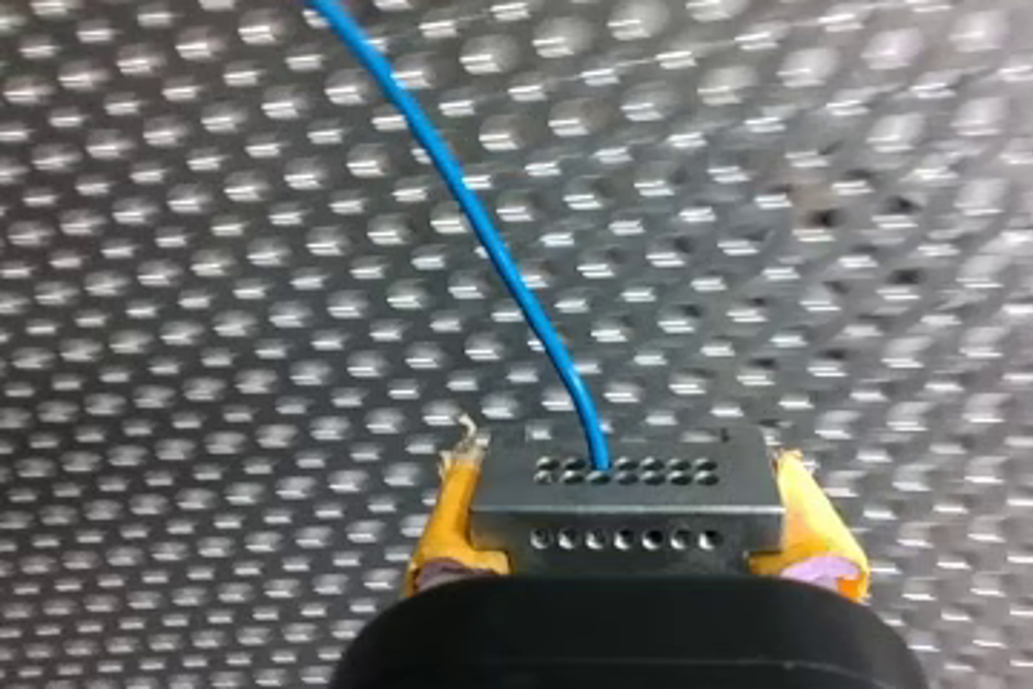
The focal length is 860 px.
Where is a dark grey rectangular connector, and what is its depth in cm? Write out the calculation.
Position in the image: (670, 515)
Edges: (474, 500), (779, 500)
Apparent size = 779 - 474 = 305 px
Real size ~ 4.0 cm
Distance = focal length * real size / apparent size = 860 * 4.0 / 305 = 11.3 cm
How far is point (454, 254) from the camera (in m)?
0.252
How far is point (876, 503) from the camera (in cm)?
26.2
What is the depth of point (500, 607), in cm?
8.2
